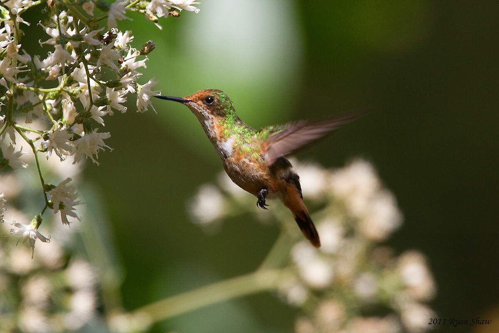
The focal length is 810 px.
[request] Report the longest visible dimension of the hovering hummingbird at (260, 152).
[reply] roughly 0.068 m
